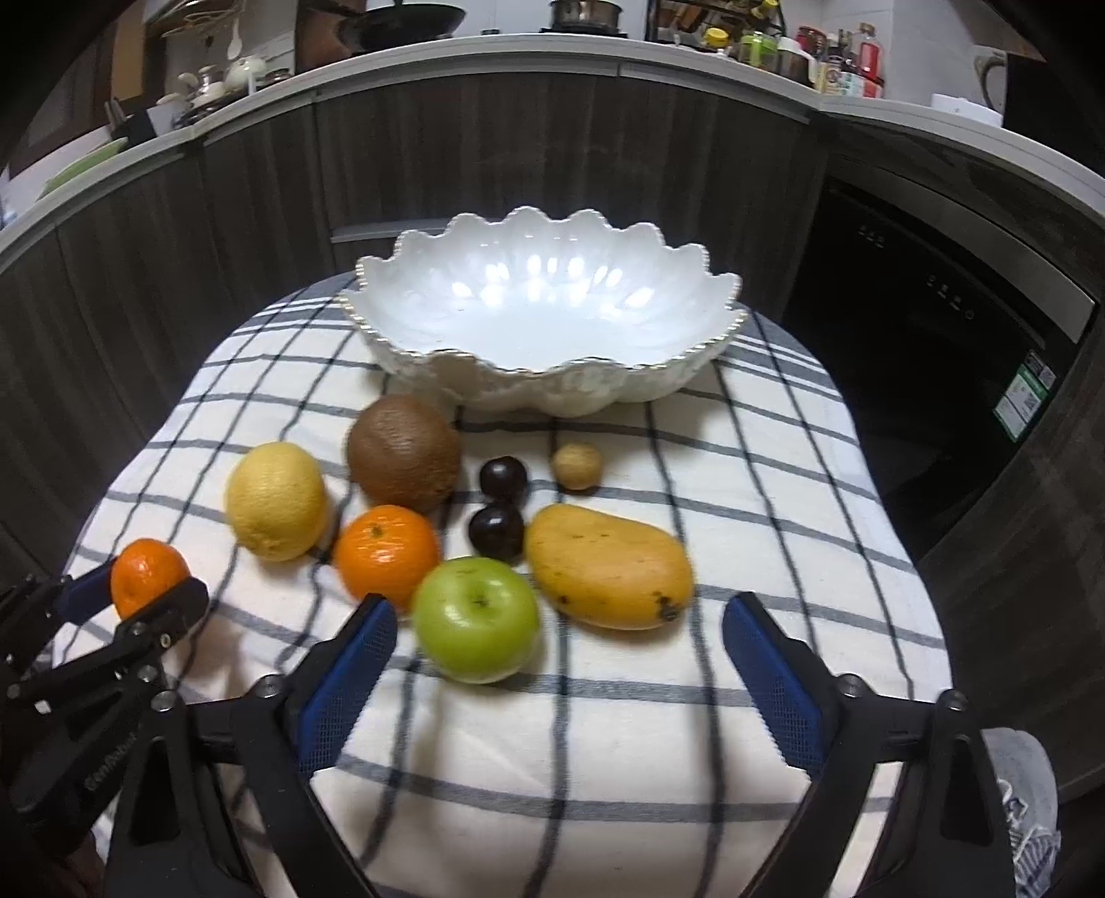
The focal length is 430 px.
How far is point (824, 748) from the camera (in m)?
0.05
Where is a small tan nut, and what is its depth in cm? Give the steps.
Pixel: (577, 466)
Opposite edges: (551, 468), (603, 468)
Span in pixels = 603 - 551 = 52 px
Real span ~ 2.7 cm
Depth = focal length * real span / span in pixels = 430 * 2.7 / 52 = 22.3 cm
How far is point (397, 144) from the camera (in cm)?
58.9
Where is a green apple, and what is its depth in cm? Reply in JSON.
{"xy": [476, 618], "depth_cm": 13.4}
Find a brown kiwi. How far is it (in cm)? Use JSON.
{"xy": [405, 453], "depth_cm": 18.3}
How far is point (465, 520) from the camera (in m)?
0.21
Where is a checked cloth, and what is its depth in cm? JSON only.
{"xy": [552, 760], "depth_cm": 13.6}
